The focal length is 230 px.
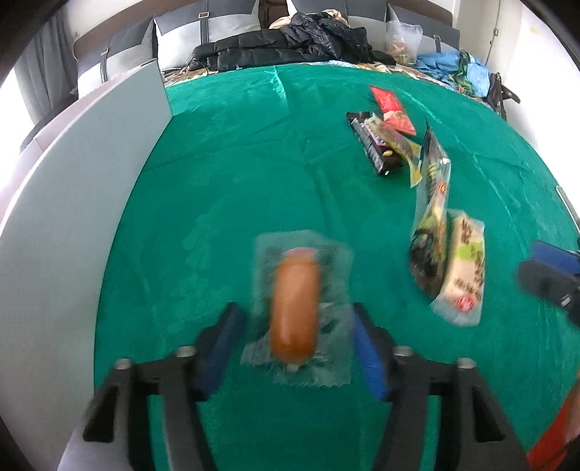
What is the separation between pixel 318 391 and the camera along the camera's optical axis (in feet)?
0.32

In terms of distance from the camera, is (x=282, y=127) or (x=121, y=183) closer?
(x=121, y=183)

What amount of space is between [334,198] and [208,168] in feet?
0.38

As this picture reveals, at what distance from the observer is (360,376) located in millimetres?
101

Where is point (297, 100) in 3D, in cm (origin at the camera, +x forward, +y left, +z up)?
(27.4, -0.9, 18.9)

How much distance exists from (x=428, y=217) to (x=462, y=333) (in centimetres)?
8.3

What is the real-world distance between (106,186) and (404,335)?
9.85 inches

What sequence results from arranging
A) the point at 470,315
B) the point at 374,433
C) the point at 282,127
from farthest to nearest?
the point at 282,127 → the point at 470,315 → the point at 374,433

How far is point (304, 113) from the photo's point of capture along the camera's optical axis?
0.25 m

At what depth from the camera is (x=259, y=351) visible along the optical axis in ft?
0.36

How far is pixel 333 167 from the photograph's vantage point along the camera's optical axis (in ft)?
0.62

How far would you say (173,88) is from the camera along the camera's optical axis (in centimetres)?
36.6

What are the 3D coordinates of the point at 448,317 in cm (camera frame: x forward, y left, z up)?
(11.2, -10.3, -5.2)

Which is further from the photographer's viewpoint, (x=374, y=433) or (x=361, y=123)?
(x=361, y=123)

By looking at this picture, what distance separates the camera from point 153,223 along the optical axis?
0.526 ft

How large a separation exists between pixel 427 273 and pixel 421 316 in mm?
28

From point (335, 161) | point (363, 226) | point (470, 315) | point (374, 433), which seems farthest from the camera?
point (335, 161)

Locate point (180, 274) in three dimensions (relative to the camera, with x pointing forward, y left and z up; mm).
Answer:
(136, 73, -25)

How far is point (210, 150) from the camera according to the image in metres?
0.21

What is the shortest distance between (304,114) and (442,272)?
0.23 metres

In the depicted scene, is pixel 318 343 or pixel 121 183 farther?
pixel 121 183

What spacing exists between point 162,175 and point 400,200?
8.71 inches

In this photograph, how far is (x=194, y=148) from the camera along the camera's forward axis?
0.704ft
